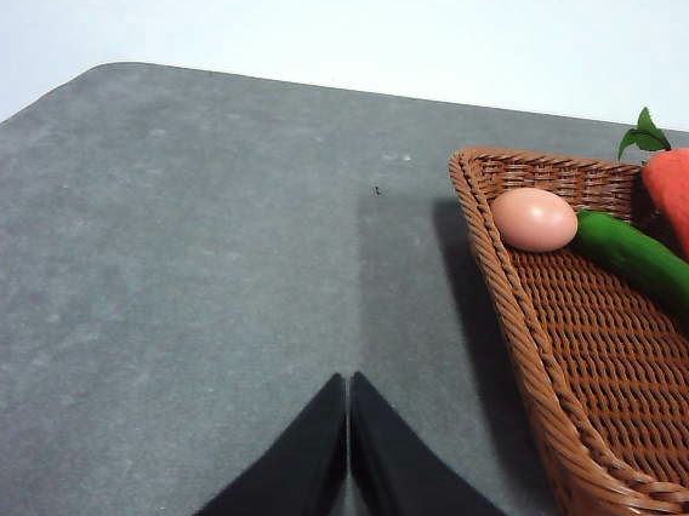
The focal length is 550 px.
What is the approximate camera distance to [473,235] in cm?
30.7

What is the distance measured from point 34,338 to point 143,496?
0.115 m

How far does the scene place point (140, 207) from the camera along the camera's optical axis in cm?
40.4

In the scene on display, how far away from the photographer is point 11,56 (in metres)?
0.667

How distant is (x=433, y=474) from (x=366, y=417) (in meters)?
0.021

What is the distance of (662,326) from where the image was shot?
1.087 feet

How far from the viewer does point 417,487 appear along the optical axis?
0.250 feet

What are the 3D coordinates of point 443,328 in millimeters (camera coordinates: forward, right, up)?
(327, 59, -42)

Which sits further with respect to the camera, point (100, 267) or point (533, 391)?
point (100, 267)

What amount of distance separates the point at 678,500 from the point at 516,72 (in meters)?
0.610

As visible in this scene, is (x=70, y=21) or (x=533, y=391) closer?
(x=533, y=391)

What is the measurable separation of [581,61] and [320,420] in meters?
0.706

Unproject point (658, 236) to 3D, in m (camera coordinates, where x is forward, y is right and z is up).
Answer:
(0.382, 0.217, 0.015)

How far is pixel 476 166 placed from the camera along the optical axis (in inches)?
15.60

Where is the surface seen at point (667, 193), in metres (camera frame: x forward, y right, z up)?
(0.372, 0.218, 0.044)

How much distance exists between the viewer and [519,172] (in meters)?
0.409

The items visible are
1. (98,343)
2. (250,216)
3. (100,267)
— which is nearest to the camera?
(98,343)

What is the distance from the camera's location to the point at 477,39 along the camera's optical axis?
66.3 cm

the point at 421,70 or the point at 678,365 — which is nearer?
the point at 678,365

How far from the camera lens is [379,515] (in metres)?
0.084

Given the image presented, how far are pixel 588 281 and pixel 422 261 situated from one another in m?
0.110

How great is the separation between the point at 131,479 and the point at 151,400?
0.137ft

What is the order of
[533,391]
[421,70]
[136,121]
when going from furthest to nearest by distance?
[421,70] → [136,121] → [533,391]
